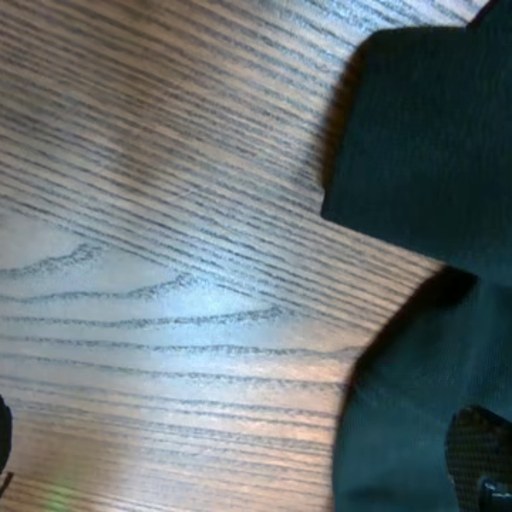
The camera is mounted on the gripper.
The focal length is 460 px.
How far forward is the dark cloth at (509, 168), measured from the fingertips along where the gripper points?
About 0.042m.
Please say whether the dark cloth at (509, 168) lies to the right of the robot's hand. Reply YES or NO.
YES
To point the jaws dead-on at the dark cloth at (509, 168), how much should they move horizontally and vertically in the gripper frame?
Right: 0.070m; up: 0.042m.
